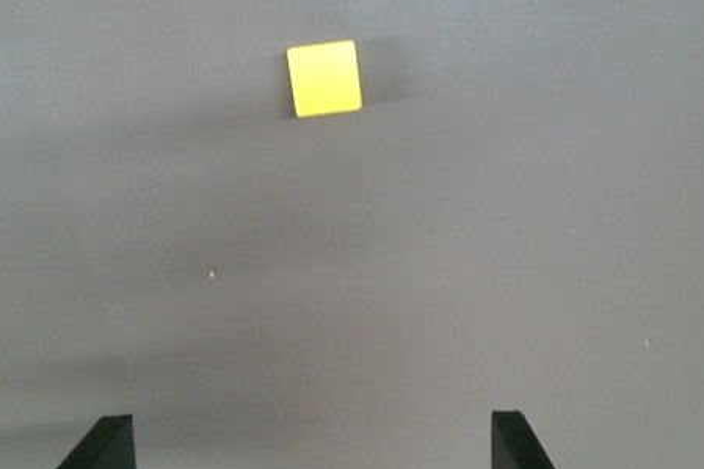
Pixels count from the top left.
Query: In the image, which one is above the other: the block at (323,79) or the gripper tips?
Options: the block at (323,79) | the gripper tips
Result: the block at (323,79)
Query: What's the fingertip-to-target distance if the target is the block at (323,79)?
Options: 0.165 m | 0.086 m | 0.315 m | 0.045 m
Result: 0.315 m
